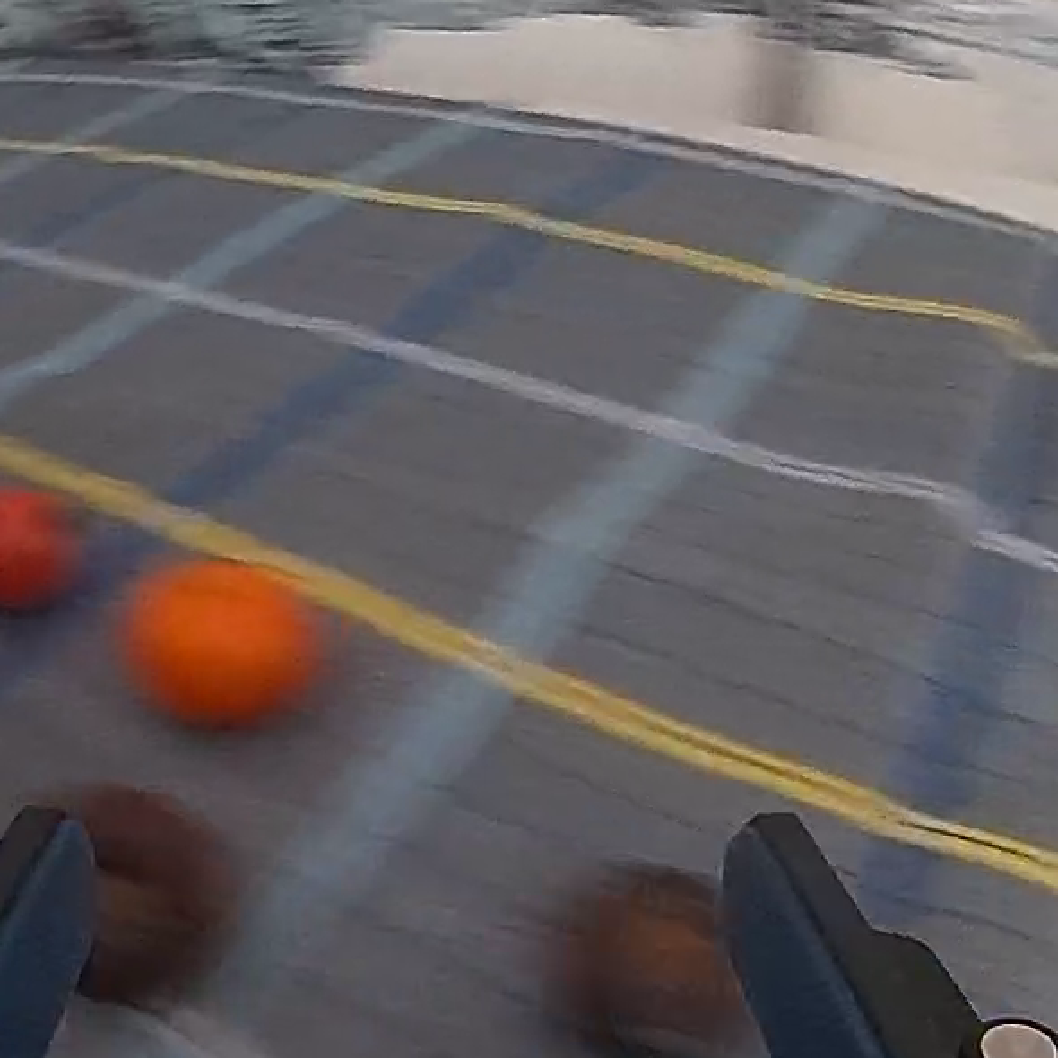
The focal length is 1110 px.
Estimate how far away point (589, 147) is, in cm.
50.6
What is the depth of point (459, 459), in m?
0.317
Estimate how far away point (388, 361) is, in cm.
36.2
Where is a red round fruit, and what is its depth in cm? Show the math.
Location: (4, 542)
Edges: (8, 488), (8, 610)
Apparent size = 610 - 488 = 122 px
True size ≈ 3.1 cm
Depth = focal length · true size / apparent size = 1110 · 3.1 / 122 = 28.2 cm
